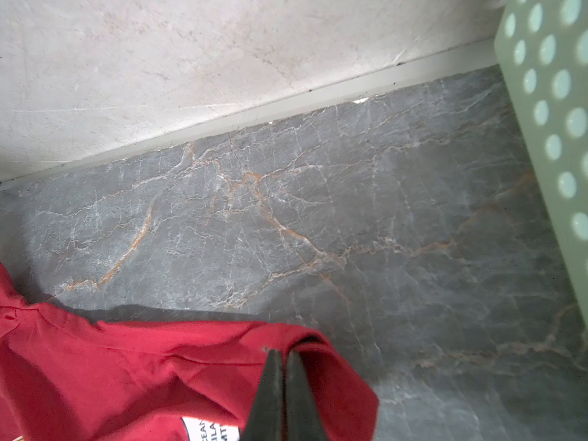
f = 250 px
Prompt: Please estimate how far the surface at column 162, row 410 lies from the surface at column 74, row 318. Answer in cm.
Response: 12.2 cm.

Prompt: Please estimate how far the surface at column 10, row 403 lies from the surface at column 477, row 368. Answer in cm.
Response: 31.7 cm.

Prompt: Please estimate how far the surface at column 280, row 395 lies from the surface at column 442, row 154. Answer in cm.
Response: 13.2 cm.

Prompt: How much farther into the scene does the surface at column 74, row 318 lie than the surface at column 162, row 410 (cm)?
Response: 5.4 cm.

